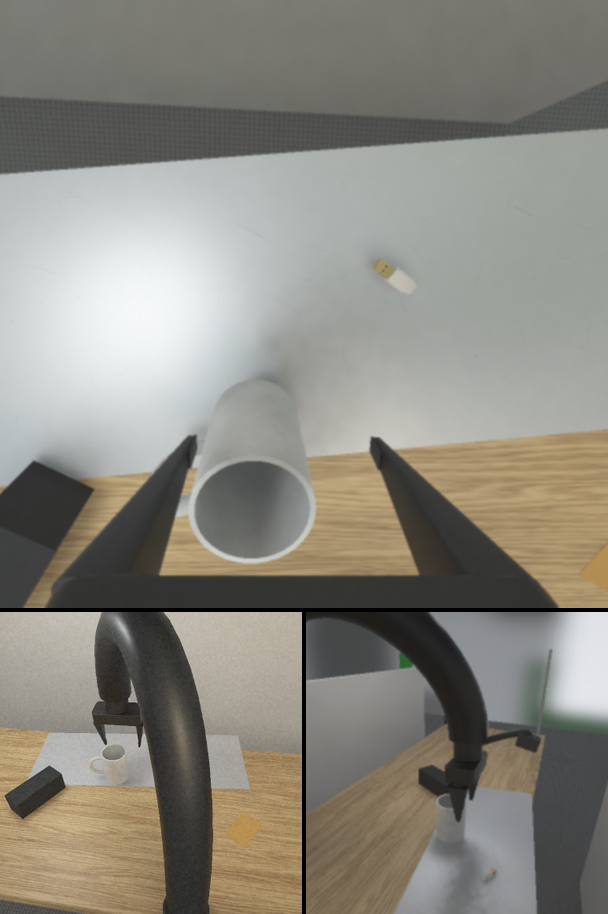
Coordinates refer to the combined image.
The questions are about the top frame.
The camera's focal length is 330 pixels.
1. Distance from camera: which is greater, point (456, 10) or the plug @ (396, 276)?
point (456, 10)
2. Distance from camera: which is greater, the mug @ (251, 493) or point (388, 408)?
point (388, 408)
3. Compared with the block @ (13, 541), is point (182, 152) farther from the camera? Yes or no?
Yes
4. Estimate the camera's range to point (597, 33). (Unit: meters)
0.638
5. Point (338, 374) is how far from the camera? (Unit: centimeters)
25.7
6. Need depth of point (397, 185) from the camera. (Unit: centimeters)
23.3
